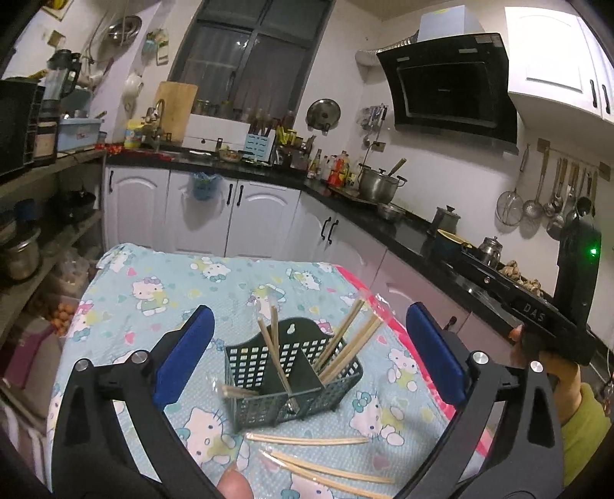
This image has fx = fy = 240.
At what distance from the camera does the spot at pixel (122, 335) appear?
Answer: 307 mm
Give the 3D distance separating the spot at pixel (206, 168) and the spot at pixel (321, 114).
Answer: 1122 mm
distance from camera to the spot at pixel (206, 168)?
Answer: 1194 mm
Measure how much further back the spot at pixel (208, 98) is relative to the spot at pixel (362, 265).
Answer: 589 mm
The spot at pixel (320, 159) is how far from the spot at pixel (208, 98)?
Answer: 1078 mm
What's the depth to the spot at pixel (321, 114)?
Answer: 1781 mm
Roughly how far is the spot at pixel (122, 335) from the spot at pixel (362, 265) in the actual scene?
Answer: 840 mm
